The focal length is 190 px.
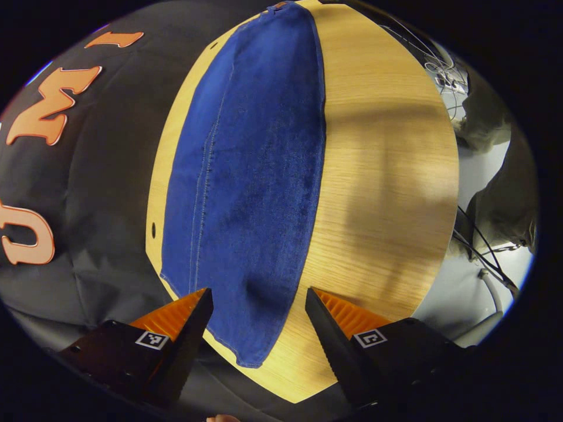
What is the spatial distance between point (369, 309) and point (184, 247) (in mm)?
332

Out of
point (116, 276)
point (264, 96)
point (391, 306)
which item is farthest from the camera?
point (116, 276)

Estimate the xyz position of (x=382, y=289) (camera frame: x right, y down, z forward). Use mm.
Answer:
(77, 64, 114)

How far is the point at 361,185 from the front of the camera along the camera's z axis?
13.1 centimetres

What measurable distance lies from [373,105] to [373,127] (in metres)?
0.03

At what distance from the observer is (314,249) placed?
154mm

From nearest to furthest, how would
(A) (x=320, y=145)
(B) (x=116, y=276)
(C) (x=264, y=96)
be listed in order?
(A) (x=320, y=145) < (C) (x=264, y=96) < (B) (x=116, y=276)

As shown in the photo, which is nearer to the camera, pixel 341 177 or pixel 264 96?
pixel 341 177

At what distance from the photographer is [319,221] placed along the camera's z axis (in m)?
0.15

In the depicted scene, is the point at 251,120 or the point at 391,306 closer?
the point at 391,306

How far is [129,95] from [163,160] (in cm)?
41.4

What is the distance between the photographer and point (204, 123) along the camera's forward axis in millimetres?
295

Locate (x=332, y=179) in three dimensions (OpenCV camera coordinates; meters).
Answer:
(0.042, -0.029, 0.146)

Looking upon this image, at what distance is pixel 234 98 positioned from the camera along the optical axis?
0.24m

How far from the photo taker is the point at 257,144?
200 millimetres

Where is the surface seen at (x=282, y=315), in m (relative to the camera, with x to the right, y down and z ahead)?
(0.005, 0.124, 0.168)

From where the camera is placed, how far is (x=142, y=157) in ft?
1.89

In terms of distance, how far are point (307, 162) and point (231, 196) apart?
11.1cm

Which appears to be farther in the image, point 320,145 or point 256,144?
point 256,144

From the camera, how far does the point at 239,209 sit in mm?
214

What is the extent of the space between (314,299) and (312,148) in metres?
0.14

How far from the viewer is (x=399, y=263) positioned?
4.30 inches

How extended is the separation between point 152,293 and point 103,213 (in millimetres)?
471
